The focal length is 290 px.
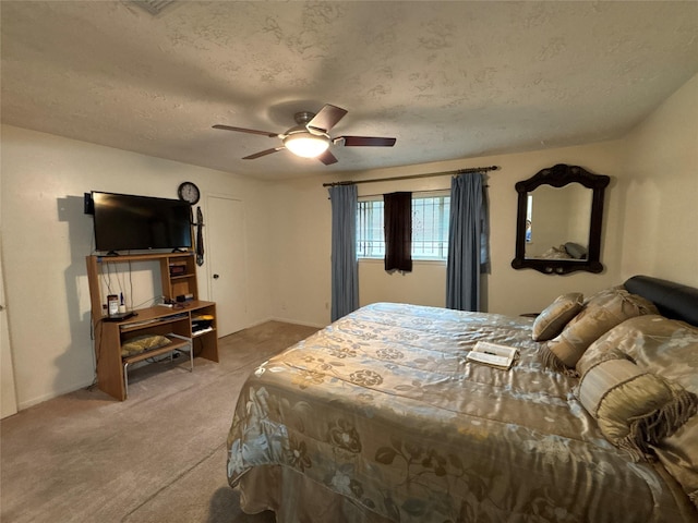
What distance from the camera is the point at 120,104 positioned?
6.67ft

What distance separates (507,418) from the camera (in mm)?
1159

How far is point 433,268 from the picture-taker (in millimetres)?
3895

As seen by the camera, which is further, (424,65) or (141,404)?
(141,404)

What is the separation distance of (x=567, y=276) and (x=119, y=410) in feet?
15.2

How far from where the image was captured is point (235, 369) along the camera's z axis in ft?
10.6

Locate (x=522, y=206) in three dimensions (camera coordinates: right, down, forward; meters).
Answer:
(1.99, -0.63, 3.30)

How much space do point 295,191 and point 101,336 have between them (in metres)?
3.10

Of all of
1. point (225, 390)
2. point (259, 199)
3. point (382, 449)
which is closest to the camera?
point (382, 449)

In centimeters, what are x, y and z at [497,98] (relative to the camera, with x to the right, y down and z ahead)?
(104, -114, 201)

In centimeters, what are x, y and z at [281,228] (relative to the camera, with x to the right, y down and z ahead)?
(-115, -57, 496)

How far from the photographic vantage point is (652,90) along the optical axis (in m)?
1.91

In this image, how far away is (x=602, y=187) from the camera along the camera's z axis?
9.78 ft

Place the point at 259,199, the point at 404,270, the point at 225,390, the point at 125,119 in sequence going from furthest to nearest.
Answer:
the point at 259,199
the point at 404,270
the point at 225,390
the point at 125,119

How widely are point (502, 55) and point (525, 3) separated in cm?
34

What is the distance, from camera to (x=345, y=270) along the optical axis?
4.35m

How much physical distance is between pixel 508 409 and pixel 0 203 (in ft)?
12.9

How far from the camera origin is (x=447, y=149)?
319cm

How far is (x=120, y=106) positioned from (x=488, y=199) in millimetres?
3642

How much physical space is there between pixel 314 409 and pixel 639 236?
304 cm

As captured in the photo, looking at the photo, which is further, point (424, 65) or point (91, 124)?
point (91, 124)

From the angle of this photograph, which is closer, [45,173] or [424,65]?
[424,65]

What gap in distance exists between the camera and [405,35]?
1377 millimetres
